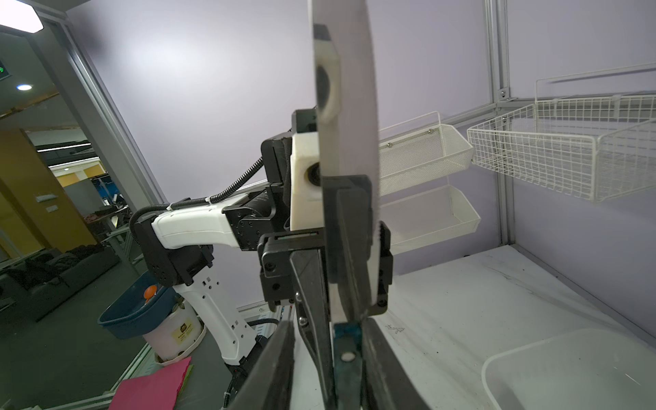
(1) Give the straight-line distance between the handle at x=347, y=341 and the tool tip. Use a full sentence.
Solution: The gap between the jaw tips and the handle is about 0.023 metres.
